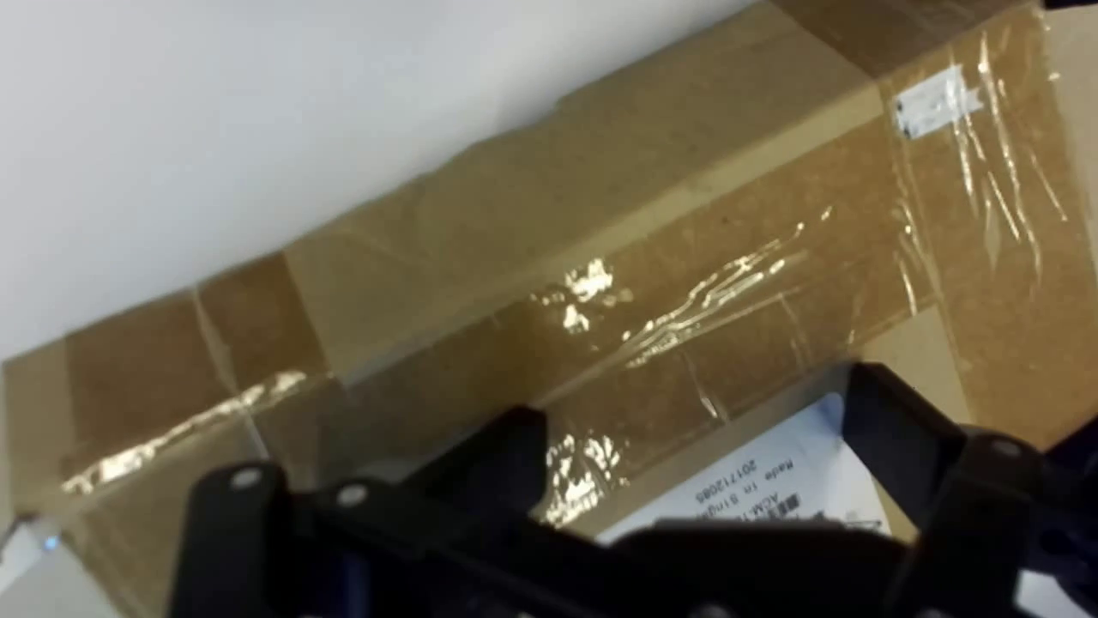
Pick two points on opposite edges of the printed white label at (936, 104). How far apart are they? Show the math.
Actual size ≈ 1.2 cm
Opposite edges: (924, 80), (946, 124)
Size in pixels = sqrt((946 - 924)^2 + (124 - 80)^2) = 49 px
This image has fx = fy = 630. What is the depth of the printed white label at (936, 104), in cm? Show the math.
Distance from the camera = focal length * actual size / size in pixels = 630 * 1.2 / 49 = 15.4 cm
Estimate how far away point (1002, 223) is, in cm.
16.3
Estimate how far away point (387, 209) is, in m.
0.146
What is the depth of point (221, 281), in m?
0.141
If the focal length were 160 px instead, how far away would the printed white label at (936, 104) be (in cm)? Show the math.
Distance from the camera = focal length * actual size / size in pixels = 160 * 1.2 / 49 = 3.9 cm
